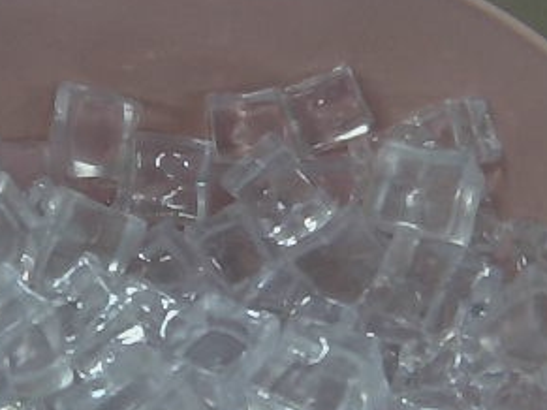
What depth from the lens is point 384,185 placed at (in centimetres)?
23.3

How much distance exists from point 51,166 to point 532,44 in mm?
132

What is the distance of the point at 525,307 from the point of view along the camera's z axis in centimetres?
21.2

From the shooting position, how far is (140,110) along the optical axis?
25.3cm

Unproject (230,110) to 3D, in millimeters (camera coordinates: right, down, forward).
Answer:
(-13, -28, 258)

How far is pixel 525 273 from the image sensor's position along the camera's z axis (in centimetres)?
21.8

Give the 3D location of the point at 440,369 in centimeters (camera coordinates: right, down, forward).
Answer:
(3.9, 3.9, 20.8)

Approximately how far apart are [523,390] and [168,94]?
130 mm

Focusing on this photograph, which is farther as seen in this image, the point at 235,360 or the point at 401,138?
the point at 401,138

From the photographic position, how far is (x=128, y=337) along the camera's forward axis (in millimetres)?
189

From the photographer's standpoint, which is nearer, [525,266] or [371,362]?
[371,362]

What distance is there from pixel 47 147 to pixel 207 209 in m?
0.05

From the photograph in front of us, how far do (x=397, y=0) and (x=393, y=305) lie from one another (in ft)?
0.29

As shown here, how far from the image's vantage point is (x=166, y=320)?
19.6 cm

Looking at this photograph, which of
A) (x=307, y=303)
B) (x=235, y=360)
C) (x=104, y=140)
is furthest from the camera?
(x=104, y=140)

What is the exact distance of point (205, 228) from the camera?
0.23 m

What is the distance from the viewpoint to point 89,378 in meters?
0.18

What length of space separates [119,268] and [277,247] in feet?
0.14

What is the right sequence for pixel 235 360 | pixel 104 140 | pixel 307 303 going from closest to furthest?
pixel 235 360
pixel 307 303
pixel 104 140

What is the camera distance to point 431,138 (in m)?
0.25

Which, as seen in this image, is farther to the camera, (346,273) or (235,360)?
(346,273)

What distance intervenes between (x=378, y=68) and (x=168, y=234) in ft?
0.28

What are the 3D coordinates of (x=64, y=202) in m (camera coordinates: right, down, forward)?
(-0.049, -0.001, 0.204)
